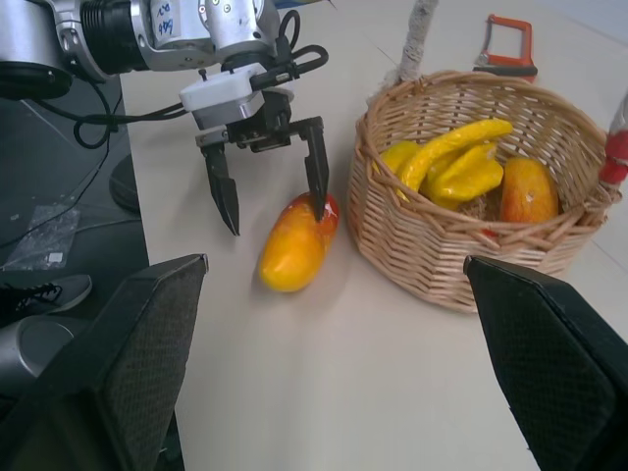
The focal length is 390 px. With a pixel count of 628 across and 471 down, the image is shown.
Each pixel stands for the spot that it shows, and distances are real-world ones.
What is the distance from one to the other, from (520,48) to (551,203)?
0.423m

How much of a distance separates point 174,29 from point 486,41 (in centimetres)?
53.8

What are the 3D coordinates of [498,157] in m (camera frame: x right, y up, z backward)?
(0.187, 0.075, -0.381)

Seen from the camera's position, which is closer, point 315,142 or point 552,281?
point 552,281

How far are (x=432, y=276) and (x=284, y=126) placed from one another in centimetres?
16.1

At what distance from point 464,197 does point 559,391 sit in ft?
0.940

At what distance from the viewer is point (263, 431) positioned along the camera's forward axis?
0.256m

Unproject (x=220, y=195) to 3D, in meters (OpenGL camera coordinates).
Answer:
(-0.072, 0.031, -0.316)

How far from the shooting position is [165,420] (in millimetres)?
75

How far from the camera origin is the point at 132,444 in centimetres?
6.2

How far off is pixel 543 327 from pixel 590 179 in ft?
0.981

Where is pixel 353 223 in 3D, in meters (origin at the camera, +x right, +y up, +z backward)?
(0.038, 0.009, -0.333)

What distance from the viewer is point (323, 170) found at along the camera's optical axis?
0.315 meters

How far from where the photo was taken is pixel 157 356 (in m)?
0.070

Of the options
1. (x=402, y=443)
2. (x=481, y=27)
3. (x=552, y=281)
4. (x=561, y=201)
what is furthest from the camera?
(x=481, y=27)

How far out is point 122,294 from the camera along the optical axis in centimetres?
6.9

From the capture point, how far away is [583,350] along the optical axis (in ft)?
0.199

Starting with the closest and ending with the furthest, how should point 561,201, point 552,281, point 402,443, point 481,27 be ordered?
point 552,281
point 402,443
point 561,201
point 481,27

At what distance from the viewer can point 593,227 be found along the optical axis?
24.1 cm

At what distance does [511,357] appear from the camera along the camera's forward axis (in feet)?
0.261

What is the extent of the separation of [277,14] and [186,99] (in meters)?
0.098

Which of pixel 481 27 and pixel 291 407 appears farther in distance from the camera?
pixel 481 27
